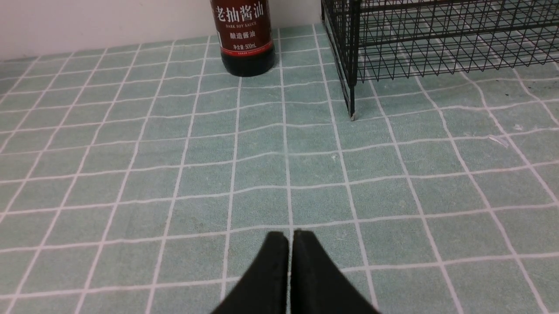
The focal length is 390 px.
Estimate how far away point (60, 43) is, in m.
0.554
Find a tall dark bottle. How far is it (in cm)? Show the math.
Position in the image: (241, 15)
Opposite edges: (219, 39), (271, 33)
Size in pixels = sqrt((271 - 219)**2 + (39 - 33)**2) = 52 px
Physical size ~ 6.0 cm
Distance = focal length * physical size / size in pixels = 390 * 6.0 / 52 = 45.0 cm
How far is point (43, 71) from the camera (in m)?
0.524
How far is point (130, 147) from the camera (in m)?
0.386
